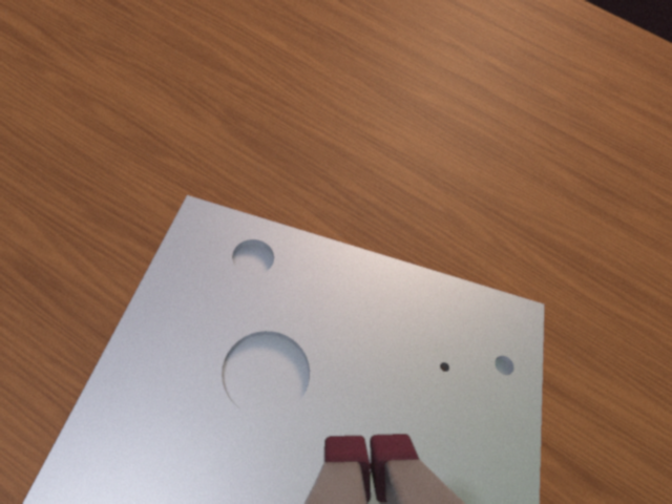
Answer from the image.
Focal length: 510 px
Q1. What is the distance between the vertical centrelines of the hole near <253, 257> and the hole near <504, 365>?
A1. ~13.5 centimeters

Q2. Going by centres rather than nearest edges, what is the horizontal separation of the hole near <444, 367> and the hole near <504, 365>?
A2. ~3.1 centimeters

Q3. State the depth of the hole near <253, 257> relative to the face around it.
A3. ~0.5 centimeters

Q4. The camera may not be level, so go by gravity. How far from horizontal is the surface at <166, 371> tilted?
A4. ~0 degrees

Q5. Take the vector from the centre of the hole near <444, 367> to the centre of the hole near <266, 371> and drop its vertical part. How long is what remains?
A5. ~8.5 centimeters

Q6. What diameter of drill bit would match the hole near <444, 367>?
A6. ~0.5 centimeters

